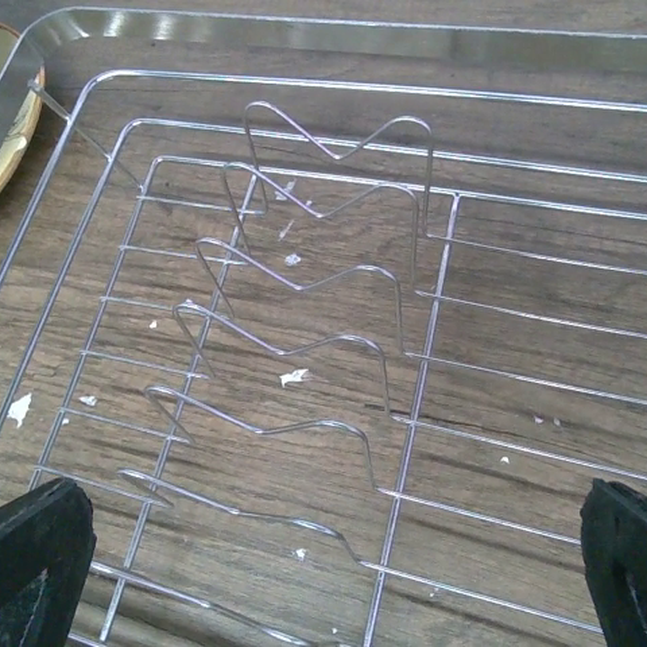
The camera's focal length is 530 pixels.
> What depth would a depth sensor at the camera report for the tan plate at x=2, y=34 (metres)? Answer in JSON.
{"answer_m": 0.344}
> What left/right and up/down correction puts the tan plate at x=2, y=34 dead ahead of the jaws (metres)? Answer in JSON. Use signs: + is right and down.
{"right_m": -0.221, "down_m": -0.099}
